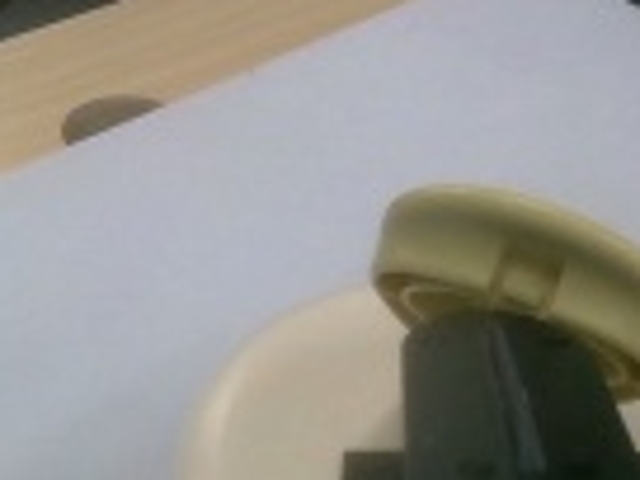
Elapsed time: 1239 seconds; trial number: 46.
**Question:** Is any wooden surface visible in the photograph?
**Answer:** Yes, it is.

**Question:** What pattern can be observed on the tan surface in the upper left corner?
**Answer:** It displays a faint, streaky wood grain.

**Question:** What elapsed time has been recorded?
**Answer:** The recorded elapsed time is 1239 seconds.

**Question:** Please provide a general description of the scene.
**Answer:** A dark gripper holds a yellowish, rounded object with a raised rim at the lower right of the view. Beneath it is a smooth cream-coloured object with a curved edge, resting on a large pale surface. A light wooden surface is visible at the upper left, and the image is somewhat blurry.

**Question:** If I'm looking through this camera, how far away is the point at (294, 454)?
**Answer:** 13.1 centimeters

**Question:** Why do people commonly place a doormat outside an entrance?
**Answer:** A doormat allows people to wipe dirt and moisture from their shoes before entering.

